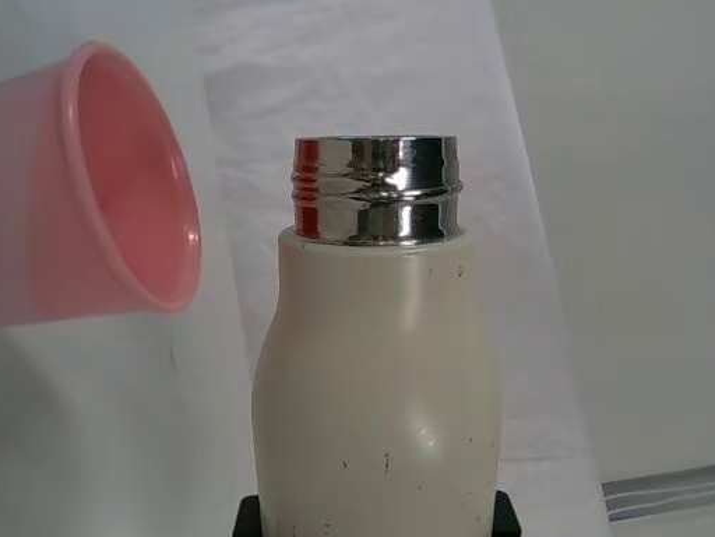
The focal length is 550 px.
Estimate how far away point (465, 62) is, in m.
0.578
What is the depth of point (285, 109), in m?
0.590
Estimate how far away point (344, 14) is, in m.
0.595
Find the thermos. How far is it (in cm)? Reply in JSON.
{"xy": [377, 424], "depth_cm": 11.8}
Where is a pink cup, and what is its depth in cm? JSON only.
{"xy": [57, 199], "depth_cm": 11.1}
